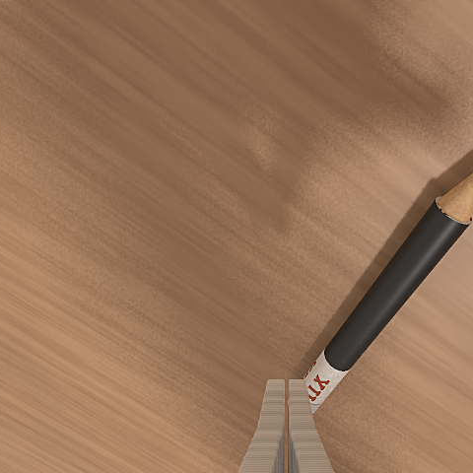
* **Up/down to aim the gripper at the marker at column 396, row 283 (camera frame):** up
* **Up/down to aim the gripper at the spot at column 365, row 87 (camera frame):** up
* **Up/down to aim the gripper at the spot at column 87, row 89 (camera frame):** up
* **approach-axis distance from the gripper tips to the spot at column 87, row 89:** 72mm
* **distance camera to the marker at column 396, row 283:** 170mm
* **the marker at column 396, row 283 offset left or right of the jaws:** 39mm to the right
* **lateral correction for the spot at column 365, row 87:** right
